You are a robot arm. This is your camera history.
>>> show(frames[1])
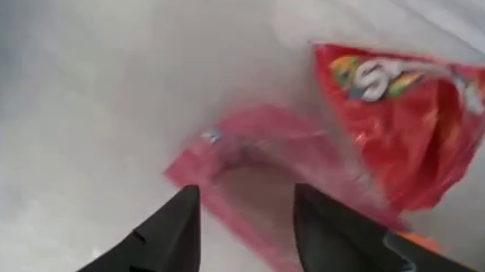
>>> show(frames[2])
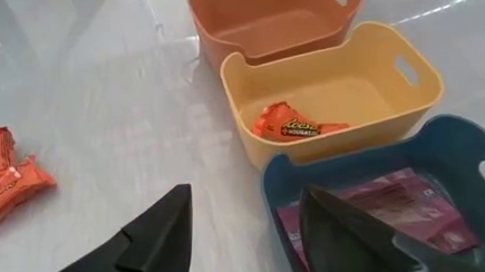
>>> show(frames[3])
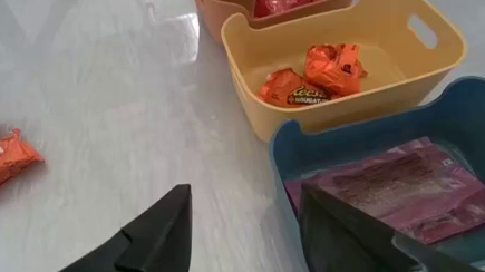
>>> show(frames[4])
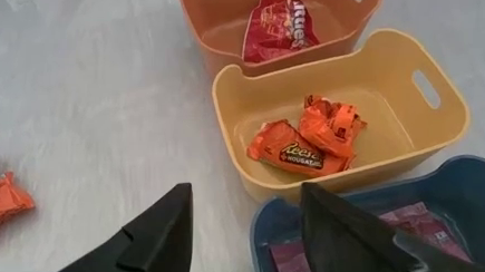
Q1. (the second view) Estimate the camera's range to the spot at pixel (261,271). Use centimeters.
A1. 25.1 cm

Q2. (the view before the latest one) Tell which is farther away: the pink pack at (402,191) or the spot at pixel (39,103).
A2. the spot at pixel (39,103)

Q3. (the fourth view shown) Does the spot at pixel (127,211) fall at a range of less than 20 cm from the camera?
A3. no

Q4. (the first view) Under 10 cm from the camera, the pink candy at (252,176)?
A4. no

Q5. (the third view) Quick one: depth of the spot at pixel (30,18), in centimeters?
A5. 37.3 cm

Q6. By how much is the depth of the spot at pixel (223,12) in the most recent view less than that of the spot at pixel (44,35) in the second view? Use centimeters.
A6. 6.9 cm

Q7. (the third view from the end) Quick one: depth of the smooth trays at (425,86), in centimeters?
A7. 28.8 cm

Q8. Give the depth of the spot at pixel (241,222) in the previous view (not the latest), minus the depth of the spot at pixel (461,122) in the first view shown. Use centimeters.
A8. 10.9 cm

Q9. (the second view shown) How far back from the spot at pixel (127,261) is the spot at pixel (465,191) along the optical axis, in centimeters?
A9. 20.5 cm

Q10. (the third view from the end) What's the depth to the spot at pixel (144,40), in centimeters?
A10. 41.0 cm

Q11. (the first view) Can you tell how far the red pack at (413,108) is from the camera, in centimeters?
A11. 13.4 cm

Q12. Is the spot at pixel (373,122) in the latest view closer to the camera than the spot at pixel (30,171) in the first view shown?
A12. no

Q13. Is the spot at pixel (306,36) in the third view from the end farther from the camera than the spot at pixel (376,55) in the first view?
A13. yes

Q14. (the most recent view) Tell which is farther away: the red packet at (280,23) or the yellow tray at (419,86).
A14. the red packet

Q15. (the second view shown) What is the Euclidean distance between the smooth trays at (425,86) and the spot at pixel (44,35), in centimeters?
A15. 41.2 cm

